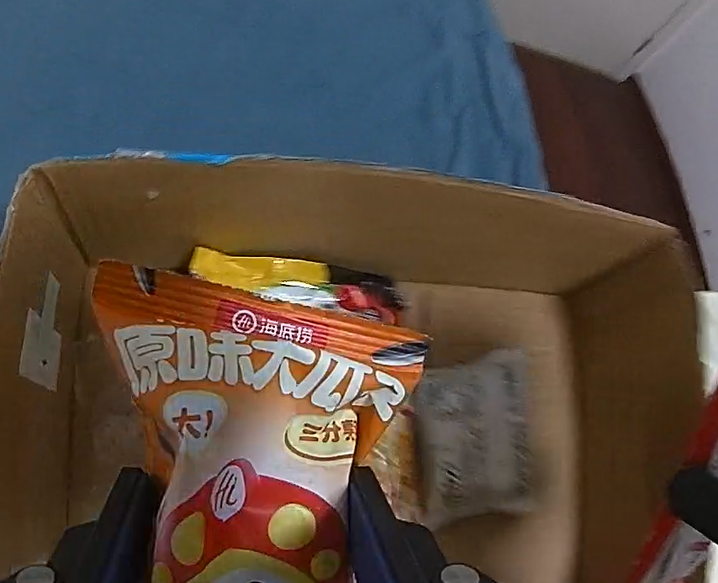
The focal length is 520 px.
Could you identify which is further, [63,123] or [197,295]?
[63,123]

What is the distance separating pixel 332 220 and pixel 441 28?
854mm

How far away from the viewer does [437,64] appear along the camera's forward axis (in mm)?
878

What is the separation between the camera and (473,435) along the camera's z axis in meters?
0.271

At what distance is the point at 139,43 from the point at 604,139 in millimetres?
1675

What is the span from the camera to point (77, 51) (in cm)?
69.4

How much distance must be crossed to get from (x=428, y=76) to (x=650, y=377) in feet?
2.377

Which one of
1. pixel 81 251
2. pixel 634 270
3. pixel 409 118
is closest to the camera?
pixel 81 251

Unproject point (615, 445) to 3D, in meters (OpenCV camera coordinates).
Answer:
(0.171, 0.092, 0.297)

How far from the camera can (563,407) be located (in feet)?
1.031

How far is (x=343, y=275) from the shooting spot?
27.9 centimetres

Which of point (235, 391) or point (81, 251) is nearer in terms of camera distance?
point (235, 391)

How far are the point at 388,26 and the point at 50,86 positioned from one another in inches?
23.71

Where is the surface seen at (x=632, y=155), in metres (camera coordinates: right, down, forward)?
(1.113, -0.550, 1.810)

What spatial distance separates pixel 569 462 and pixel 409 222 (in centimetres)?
19.5

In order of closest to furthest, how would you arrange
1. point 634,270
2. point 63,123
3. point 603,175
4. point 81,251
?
point 81,251 → point 634,270 → point 63,123 → point 603,175

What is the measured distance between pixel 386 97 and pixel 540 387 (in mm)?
643

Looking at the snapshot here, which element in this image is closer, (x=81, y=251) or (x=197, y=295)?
(x=197, y=295)

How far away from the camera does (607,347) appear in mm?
317

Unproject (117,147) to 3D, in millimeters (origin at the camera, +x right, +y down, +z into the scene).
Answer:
(-338, -217, 668)

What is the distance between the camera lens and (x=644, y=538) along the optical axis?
0.255 metres

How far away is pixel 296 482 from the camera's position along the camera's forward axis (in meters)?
0.099

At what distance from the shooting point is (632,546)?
0.262 metres
